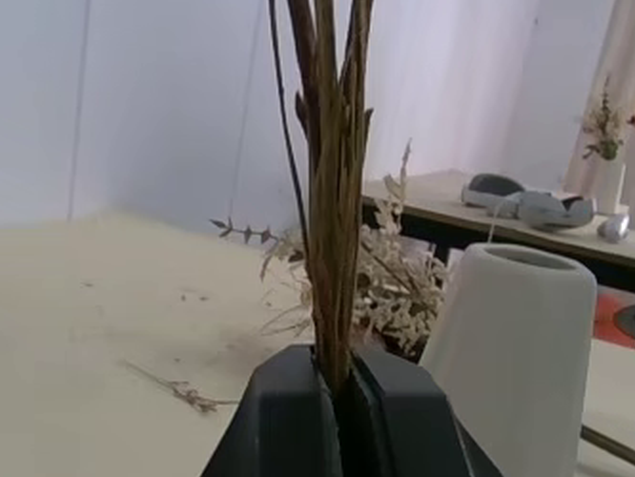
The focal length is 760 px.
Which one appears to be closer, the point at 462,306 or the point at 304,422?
the point at 304,422

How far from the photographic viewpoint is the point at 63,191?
859 millimetres

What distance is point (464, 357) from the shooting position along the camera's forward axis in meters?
0.238

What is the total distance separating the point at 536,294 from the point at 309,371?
0.549ft

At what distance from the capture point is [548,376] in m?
0.236

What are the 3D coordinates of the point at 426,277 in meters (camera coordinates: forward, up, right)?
(0.481, -0.025, 0.067)

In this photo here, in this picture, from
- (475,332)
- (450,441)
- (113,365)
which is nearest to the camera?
(450,441)

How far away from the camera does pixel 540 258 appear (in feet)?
0.832

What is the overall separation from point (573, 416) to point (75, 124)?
2.379ft

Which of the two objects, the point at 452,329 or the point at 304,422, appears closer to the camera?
the point at 304,422

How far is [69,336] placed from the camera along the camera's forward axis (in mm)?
523

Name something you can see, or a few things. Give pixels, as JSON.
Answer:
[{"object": "stems", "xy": [327, 149]}]

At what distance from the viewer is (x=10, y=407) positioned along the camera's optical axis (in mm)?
409

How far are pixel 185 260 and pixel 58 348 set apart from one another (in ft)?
1.046

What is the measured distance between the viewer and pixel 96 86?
2.818 feet

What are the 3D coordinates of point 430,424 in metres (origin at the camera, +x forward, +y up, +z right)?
(0.073, -0.018, 0.011)

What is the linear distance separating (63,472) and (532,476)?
229mm

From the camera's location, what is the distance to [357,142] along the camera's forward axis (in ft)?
0.294
